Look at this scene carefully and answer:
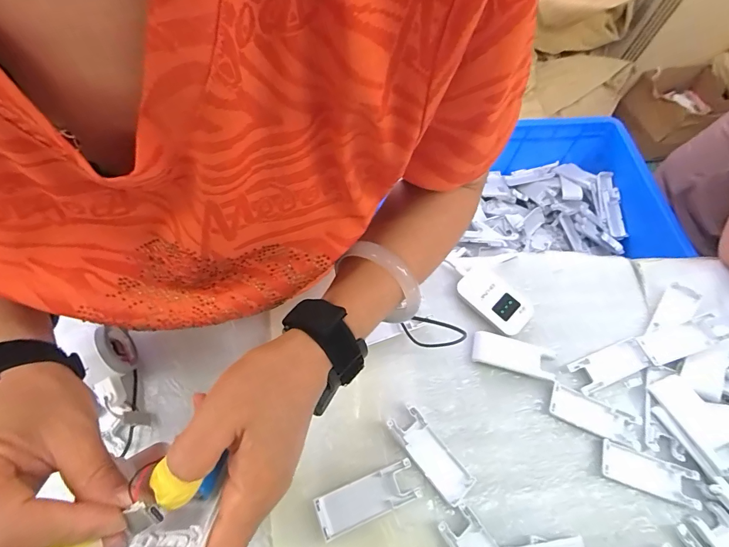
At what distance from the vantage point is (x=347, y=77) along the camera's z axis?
0.526ft

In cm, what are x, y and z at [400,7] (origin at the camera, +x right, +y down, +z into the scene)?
(1.4, -10.6, 15.1)

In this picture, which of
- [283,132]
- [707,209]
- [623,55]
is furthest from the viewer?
[623,55]

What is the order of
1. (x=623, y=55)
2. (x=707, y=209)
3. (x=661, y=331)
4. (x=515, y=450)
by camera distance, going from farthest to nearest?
(x=623, y=55) > (x=707, y=209) > (x=661, y=331) > (x=515, y=450)

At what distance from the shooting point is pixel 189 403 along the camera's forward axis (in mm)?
434

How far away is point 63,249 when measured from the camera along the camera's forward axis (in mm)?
217

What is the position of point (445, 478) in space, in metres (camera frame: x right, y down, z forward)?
(0.087, 0.219, 0.408)

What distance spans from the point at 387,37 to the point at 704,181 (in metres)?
0.849

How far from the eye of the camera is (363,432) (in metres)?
0.426

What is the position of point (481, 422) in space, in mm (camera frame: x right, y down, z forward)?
(137, 175, 448)

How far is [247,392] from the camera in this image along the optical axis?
0.640 feet

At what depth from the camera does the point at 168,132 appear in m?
0.170

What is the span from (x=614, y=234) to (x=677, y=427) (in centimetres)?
45.0

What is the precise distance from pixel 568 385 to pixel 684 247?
41.5cm

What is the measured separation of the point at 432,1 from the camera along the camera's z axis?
149mm

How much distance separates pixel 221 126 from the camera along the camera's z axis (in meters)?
0.161

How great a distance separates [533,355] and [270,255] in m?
0.374

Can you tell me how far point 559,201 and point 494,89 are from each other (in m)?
0.717

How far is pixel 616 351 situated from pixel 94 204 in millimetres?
572

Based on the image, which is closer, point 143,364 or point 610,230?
point 143,364

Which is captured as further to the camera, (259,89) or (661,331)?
(661,331)

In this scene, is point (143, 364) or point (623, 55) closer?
point (143, 364)

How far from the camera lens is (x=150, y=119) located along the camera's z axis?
0.164m
